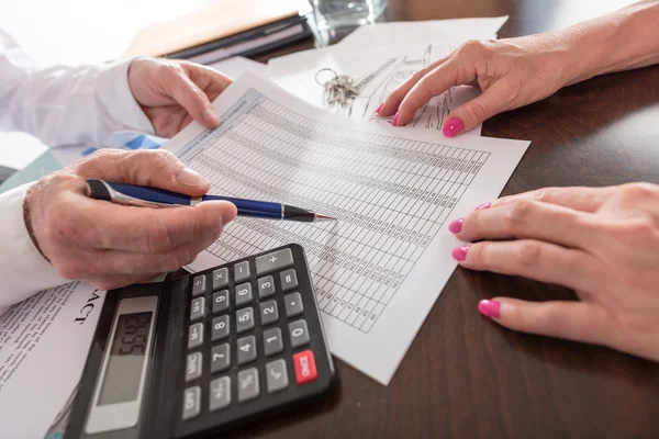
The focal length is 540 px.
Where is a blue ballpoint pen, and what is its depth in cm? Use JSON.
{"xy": [179, 199], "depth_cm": 30.5}
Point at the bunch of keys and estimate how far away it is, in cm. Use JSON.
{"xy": [338, 88], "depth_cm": 44.7}
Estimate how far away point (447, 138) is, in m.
0.36
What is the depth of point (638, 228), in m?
0.24
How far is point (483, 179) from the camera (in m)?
0.32
